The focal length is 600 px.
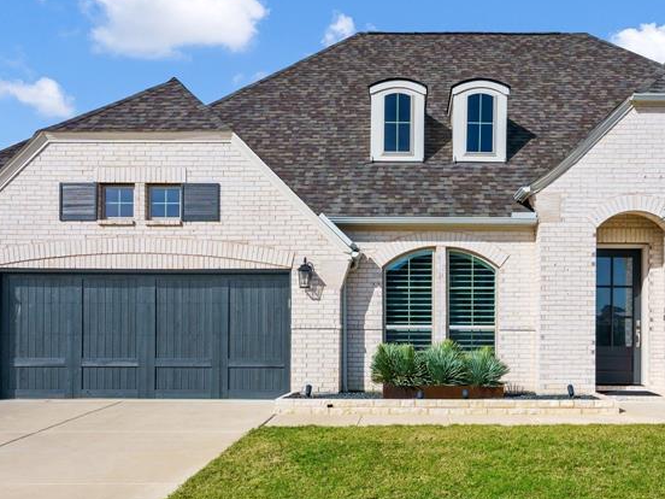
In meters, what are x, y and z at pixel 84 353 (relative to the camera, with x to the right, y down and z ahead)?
(-5.00, 2.16, 13.14)

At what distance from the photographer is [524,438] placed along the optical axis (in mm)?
8330

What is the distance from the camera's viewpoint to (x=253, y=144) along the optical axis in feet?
50.2

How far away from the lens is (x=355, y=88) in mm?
16626

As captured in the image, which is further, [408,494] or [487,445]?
[487,445]

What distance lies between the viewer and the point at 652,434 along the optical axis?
8.25 m

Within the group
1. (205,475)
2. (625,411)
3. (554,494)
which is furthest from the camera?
(625,411)

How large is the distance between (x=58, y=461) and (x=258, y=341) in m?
4.86

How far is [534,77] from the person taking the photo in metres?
16.1

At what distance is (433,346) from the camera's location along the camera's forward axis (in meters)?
11.8

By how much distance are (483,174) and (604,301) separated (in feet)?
13.1

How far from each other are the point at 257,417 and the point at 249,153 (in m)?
5.25

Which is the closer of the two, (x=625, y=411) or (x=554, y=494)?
(x=554, y=494)

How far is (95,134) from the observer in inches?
512

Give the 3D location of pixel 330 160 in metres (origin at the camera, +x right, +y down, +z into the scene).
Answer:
(0.02, -2.07, 14.44)

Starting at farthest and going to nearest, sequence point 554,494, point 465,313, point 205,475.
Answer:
point 465,313, point 205,475, point 554,494

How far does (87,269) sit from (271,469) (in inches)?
298

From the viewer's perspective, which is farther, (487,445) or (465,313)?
(465,313)

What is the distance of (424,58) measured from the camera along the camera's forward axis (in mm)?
17259

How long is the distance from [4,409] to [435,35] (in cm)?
1457

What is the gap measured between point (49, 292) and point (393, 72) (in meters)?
10.1

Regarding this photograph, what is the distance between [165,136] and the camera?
12840 millimetres

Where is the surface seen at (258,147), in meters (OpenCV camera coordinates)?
(-1.72, -2.45, 15.15)
